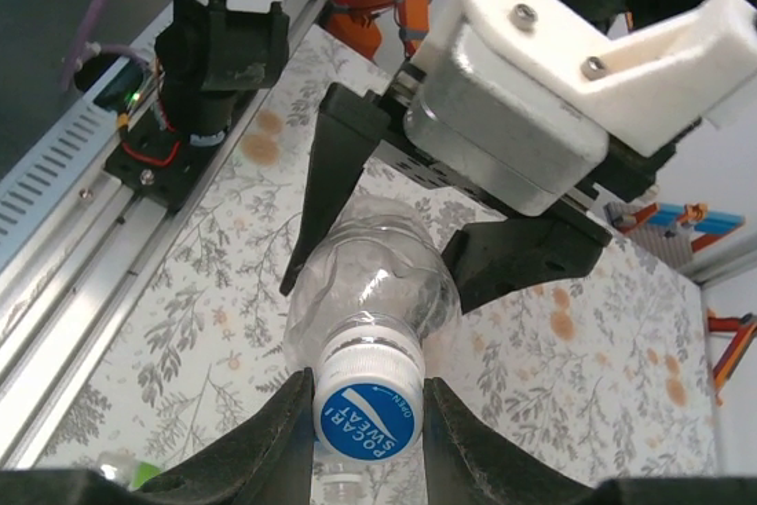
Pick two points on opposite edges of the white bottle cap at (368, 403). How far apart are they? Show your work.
True span ≈ 3.7 cm
Edge pixels: (367, 461), (371, 326)
Span in pixels = √((371 - 367)² + (461 - 326)²) = 135 px
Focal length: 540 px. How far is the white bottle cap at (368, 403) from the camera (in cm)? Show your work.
Depth = focal length · true span / span in pixels = 540 · 3.7 / 135 = 14.8 cm
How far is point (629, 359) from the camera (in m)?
0.699
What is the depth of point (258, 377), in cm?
44.9
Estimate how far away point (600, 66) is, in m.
0.119
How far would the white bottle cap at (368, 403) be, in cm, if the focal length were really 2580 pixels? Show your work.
Depth = focal length · true span / span in pixels = 2580 · 3.7 / 135 = 70.7 cm
